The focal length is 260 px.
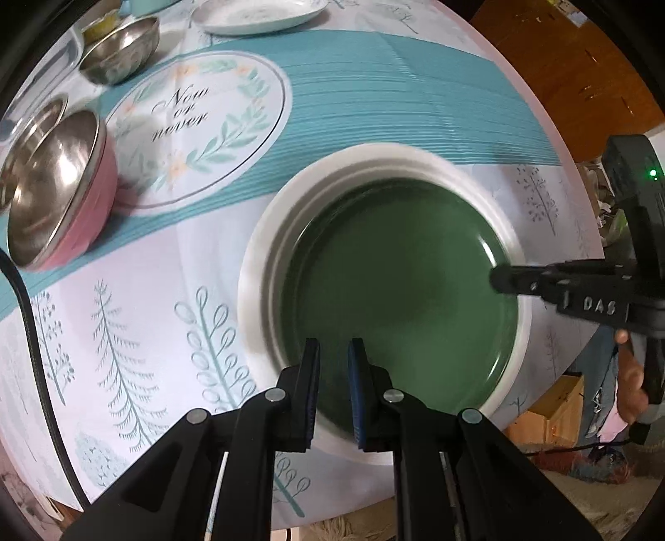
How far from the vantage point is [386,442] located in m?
0.062

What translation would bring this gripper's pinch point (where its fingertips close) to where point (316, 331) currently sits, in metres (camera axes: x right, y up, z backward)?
(-0.008, 0.006, -0.020)

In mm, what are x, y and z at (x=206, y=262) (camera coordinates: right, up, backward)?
(-81, 13, -153)

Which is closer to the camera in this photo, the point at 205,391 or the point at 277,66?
the point at 205,391

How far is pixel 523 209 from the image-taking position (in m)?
0.208

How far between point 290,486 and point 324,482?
2.6 cm

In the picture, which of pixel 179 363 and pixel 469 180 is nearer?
pixel 179 363

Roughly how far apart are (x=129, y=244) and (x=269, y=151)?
0.412ft

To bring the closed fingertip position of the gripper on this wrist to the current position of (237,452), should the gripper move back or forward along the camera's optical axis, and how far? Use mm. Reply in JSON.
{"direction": "back", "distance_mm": 80}

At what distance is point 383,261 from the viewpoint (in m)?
0.148

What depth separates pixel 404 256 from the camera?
15.0 centimetres

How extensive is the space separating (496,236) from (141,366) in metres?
0.279

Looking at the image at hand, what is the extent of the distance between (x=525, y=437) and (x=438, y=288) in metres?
0.205

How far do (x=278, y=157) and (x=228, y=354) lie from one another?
0.464ft

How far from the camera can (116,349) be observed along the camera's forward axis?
133 mm

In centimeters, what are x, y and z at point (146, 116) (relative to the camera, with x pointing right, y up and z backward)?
(-17.2, 15.4, -15.3)

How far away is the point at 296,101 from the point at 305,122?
27mm

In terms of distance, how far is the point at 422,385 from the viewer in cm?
14.2

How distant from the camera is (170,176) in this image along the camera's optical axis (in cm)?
15.4

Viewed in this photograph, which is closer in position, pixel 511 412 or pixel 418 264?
pixel 418 264

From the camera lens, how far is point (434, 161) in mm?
169

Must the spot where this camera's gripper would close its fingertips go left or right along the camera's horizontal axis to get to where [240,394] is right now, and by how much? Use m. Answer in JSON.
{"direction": "left", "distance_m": 0.058}

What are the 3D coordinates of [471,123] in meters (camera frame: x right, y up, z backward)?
(0.156, 0.175, -0.211)

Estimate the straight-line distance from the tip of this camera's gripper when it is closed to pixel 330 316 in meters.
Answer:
0.025

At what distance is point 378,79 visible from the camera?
19.7cm
